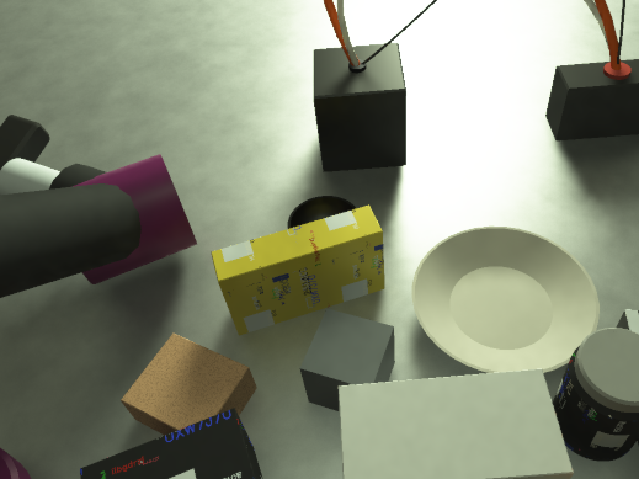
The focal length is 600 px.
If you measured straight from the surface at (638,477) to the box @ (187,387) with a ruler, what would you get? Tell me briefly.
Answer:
About 37.5 cm.
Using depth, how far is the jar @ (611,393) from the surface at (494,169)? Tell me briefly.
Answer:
That's roughly 35.7 cm.
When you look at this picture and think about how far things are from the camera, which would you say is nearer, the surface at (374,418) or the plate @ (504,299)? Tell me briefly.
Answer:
The closer one is the surface at (374,418).
